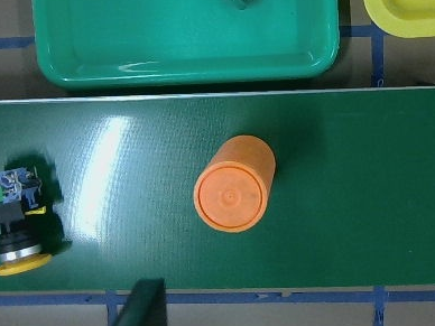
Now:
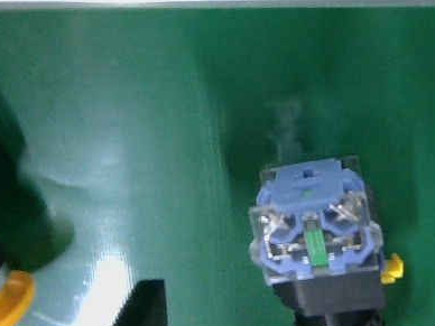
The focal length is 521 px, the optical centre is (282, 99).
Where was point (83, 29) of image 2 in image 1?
[89, 110]
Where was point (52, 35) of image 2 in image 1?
[77, 112]
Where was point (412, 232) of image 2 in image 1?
hidden
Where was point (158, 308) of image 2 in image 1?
on the gripper
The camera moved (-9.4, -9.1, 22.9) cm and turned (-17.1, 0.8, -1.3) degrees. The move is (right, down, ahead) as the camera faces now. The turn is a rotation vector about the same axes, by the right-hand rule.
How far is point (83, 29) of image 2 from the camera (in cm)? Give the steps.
Same point in image 1: (89, 110)
Lens distortion: small
Corrected for the turn = (89, 110) rotated by (17.1, -0.8, 1.3) degrees = (74, -54)
Shift in y = -54 − 29 = -83 px
Pixels from centre = -54 − 99 = -153 px
Depth = (focal length × move down − pixels from centre × move ahead) ÷ shift = (521 × (-9.1) − (-153) × 22.9) ÷ (-83) = (-4741.1 − (-3503.7)) ÷ (-83) = -1237.4 ÷ (-83) = 14.9 cm
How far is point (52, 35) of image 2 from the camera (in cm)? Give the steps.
Same point in image 1: (77, 112)
Lens distortion: small
Corrected for the turn = (77, 112) rotated by (17.1, -0.8, 1.3) degrees = (62, -53)
Shift in y = -53 − 35 = -88 px
Pixels from centre = -53 − 99 = -152 px
Depth = (focal length × move down − pixels from centre × move ahead) ÷ shift = (521 × (-9.1) − (-152) × 22.9) ÷ (-88) = (-4741.1 − (-3480.8)) ÷ (-88) = -1260.3 ÷ (-88) = 14.3 cm
